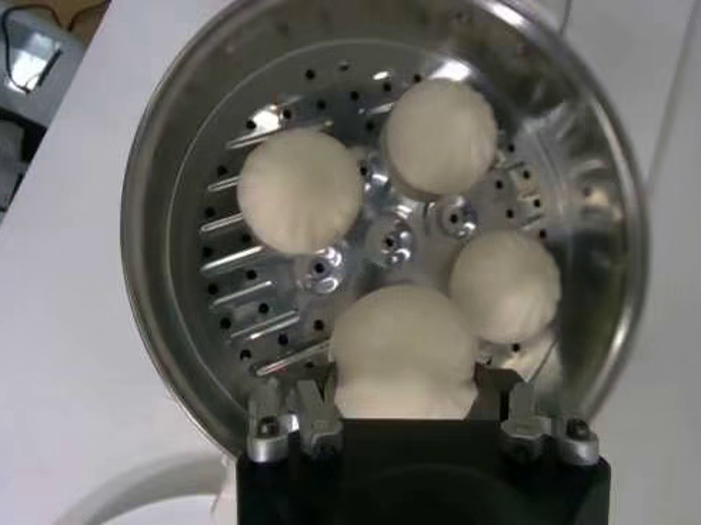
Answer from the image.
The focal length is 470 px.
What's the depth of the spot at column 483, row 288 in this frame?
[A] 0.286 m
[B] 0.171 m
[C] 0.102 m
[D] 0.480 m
[A]
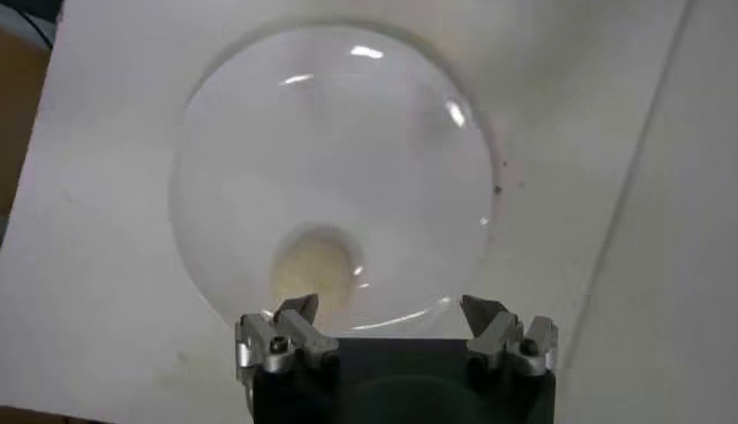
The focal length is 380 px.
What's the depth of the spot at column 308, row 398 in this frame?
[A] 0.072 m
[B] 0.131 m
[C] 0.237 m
[B]
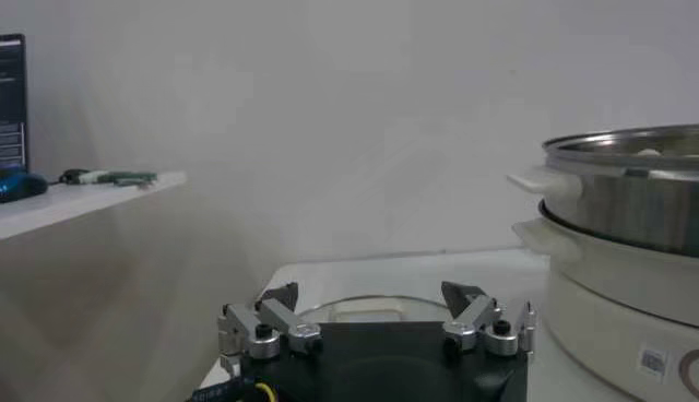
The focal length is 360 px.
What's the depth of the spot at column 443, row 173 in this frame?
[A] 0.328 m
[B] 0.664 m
[B]
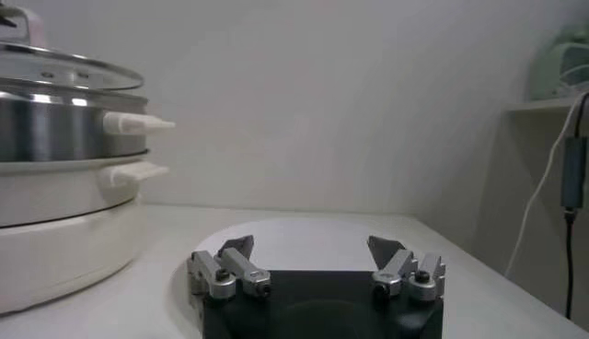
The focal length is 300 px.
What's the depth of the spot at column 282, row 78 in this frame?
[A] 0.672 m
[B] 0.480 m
[A]
